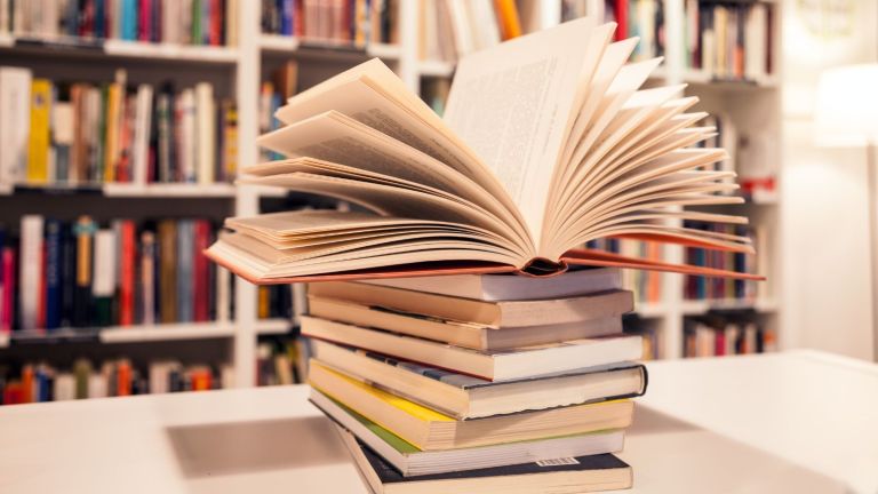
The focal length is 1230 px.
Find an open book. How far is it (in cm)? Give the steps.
Position in the image: (487, 168)
Endpoints: (226, 223), (720, 150)
Apparent size = √((720 − 226)² + (223 − 150)²) = 499 px
Physical size ≈ 26.7 cm
Distance from the camera = focal length × physical size / apparent size = 1230 × 26.7 / 499 = 65.8 cm
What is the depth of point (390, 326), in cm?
67.7
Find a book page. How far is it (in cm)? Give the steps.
Position in the image: (382, 159)
Endpoints: (272, 132), (528, 241)
Apparent size = √((528 − 272)² + (241 − 132)²) = 278 px
Physical size ≈ 14.7 cm
Distance from the camera = focal length × physical size / apparent size = 1230 × 14.7 / 278 = 65.0 cm
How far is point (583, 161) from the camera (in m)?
0.664
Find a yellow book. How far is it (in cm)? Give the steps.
Position in the image: (470, 430)
Endpoints: (310, 382), (628, 425)
Apparent size = √((628 − 310)² + (425 − 382)²) = 321 px
Physical size ≈ 16.8 cm
Distance from the camera = focal length × physical size / apparent size = 1230 × 16.8 / 321 = 64.4 cm
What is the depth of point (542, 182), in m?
0.645
